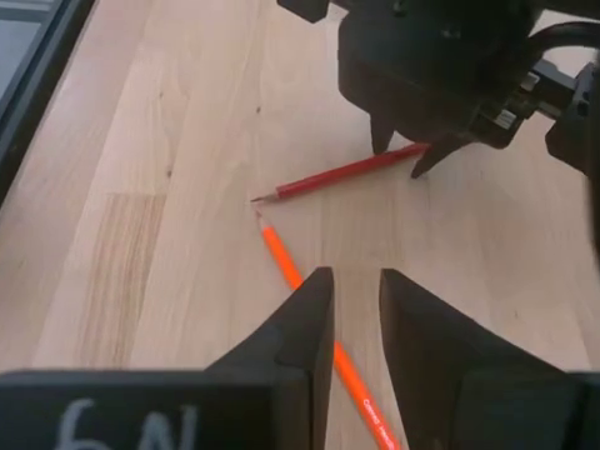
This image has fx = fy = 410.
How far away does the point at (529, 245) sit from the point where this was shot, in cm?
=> 23.7 cm
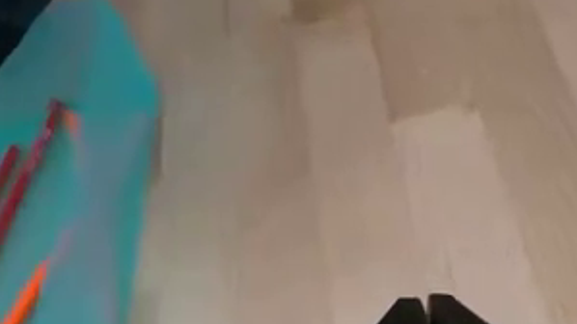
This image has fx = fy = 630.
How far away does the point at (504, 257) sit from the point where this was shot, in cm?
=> 27.0 cm
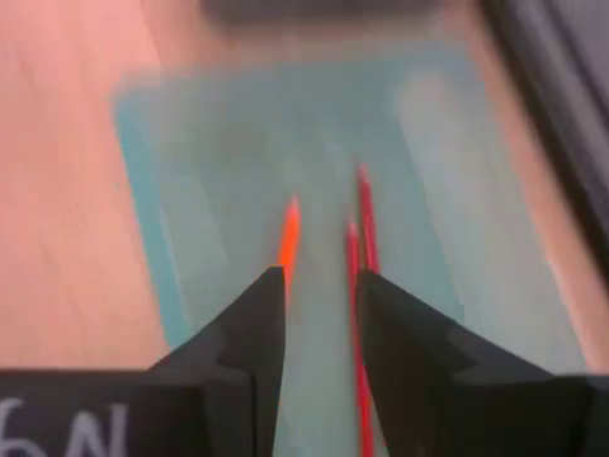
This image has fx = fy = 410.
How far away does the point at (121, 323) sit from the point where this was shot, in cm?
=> 21.5 cm
